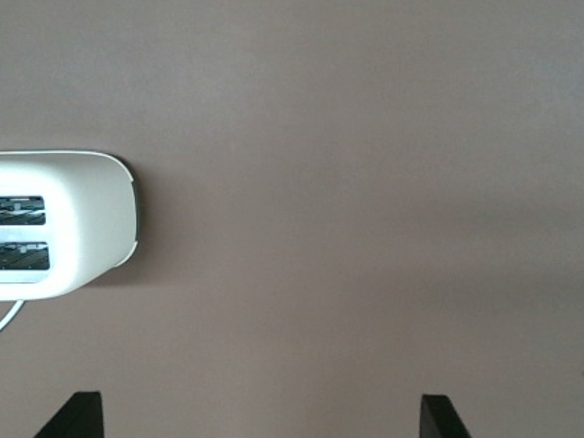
Please report the distance between the lens and pixel <451, 84>.
Answer:
0.597 m
Please report the distance between the lens and pixel <181, 155>.
Answer:
0.622 m
Please report the distance between the lens and pixel <385, 189>.
Answer:
0.618 m
Please report the distance between the lens and pixel <519, 100>.
Answer:
0.597 m
Please report the distance between the lens and pixel <296, 380>.
Answer:
0.656 m
